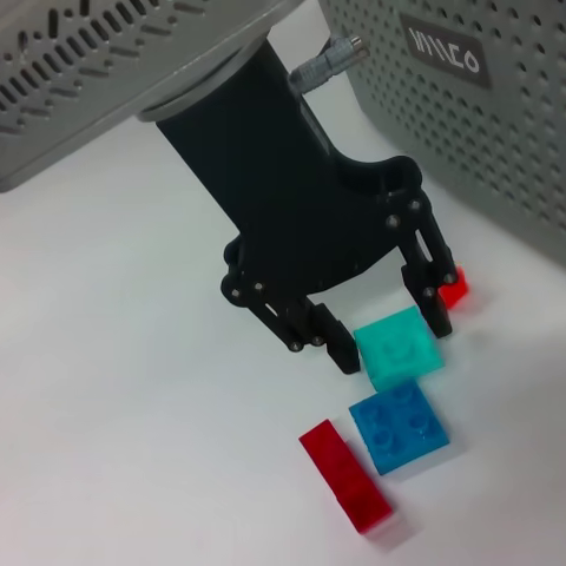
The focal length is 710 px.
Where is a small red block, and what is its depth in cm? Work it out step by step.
Pixel: (357, 494)
Opposite edges: (312, 429), (377, 524)
Apparent size = √((377 - 312)² + (524 - 429)²) = 115 px
Actual size ≈ 4.9 cm
Depth = focal length × actual size / apparent size = 710 × 4.9 / 115 = 30.3 cm
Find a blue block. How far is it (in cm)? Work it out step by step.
Pixel: (400, 427)
Opposite edges: (365, 441), (431, 410)
Apparent size = √((431 - 365)² + (441 - 410)²) = 73 px
Actual size ≈ 3.0 cm
Depth = focal length × actual size / apparent size = 710 × 3.0 / 73 = 29.2 cm
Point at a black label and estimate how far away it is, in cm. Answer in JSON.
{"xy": [452, 52], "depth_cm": 28.2}
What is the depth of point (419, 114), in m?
0.348
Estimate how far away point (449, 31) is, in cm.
27.4
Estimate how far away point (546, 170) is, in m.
0.277
